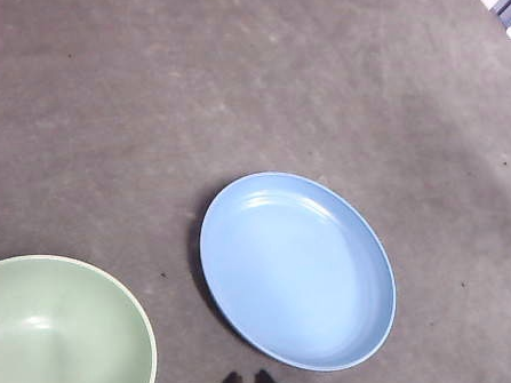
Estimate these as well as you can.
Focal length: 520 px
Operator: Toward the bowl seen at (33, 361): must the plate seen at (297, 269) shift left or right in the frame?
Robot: Left.
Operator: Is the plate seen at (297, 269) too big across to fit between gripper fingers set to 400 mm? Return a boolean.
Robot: False
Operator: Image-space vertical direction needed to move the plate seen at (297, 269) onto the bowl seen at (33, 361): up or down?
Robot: Down.
